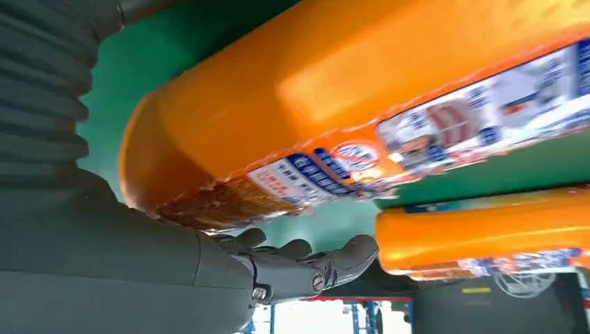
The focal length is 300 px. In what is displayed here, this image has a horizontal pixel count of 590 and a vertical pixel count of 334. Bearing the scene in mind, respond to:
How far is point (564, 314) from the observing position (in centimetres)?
72.3

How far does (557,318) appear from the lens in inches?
28.60

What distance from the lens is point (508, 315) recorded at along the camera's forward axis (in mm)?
771

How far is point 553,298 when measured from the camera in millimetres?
742

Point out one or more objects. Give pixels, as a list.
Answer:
- bottle (361, 104)
